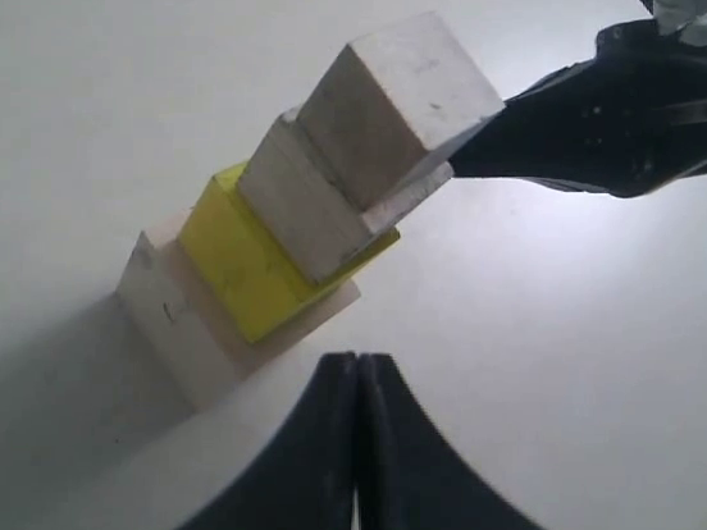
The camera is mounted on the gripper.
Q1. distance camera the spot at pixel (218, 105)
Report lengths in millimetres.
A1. approx. 419 millimetres

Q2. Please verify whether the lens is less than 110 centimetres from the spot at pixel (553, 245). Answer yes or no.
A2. yes

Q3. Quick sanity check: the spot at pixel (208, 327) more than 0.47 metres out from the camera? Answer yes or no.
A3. no

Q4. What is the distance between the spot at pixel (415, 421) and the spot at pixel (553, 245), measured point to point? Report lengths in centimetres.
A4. approx. 45.2 centimetres

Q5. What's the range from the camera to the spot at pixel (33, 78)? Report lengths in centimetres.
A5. approx. 36.8 centimetres

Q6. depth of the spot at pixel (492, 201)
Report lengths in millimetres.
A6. approx. 502 millimetres

